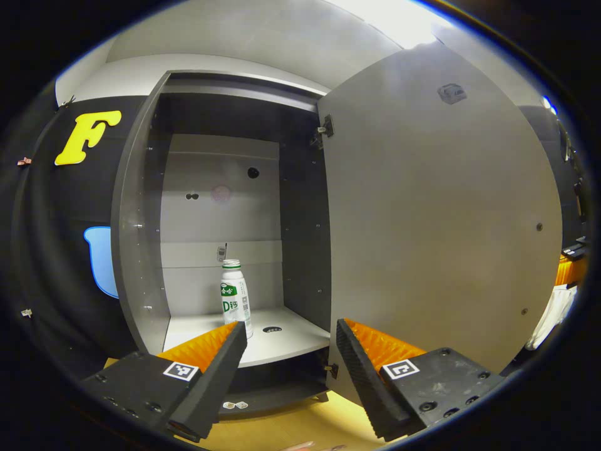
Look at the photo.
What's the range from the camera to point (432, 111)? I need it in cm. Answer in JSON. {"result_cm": 17.9}
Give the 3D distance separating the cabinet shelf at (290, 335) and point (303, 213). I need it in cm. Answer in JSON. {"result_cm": 33.2}
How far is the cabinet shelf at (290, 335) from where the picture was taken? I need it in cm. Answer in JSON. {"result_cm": 39.2}
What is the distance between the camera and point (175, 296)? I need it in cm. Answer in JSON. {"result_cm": 45.4}
